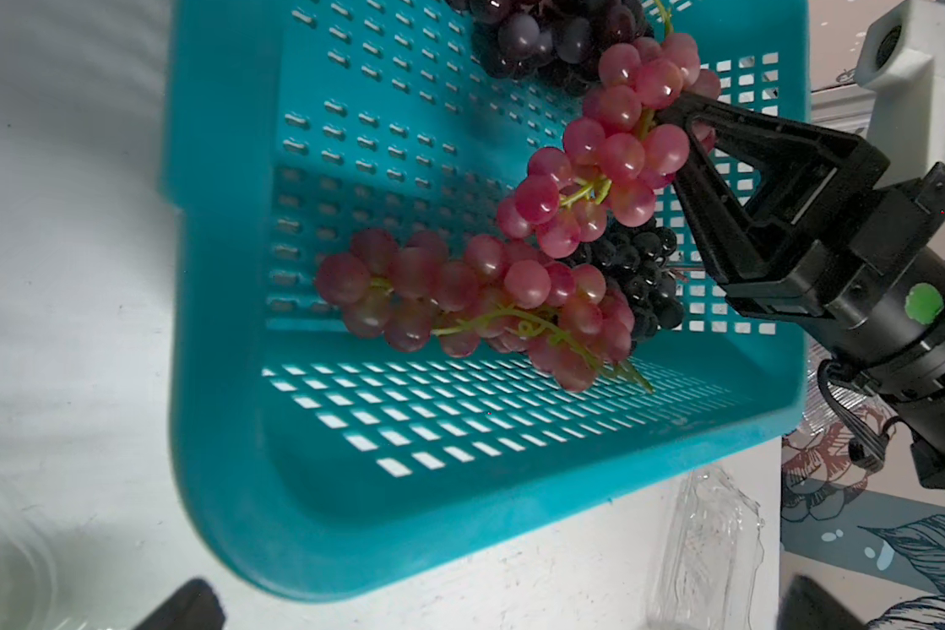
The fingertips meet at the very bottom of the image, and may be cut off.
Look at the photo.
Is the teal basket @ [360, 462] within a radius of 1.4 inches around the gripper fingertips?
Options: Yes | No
No
